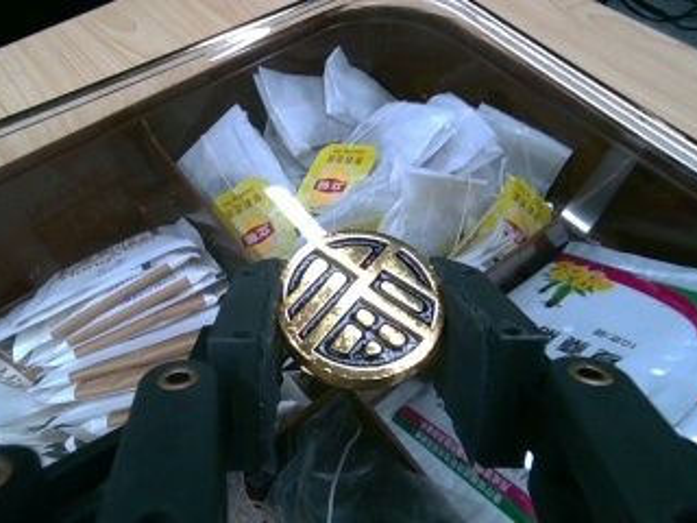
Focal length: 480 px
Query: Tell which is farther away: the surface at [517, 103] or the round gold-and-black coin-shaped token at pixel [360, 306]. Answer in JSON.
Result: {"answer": "surface at [517, 103]"}
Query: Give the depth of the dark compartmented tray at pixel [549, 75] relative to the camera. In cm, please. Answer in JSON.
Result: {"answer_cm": 17.7}
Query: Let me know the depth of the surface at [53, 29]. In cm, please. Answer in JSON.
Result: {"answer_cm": 30.1}
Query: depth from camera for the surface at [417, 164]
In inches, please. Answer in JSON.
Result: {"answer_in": 6.7}
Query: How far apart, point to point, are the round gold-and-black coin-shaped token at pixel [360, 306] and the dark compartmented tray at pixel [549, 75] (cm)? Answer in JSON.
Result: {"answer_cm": 13.4}
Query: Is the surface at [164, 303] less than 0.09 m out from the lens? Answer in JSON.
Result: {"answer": false}
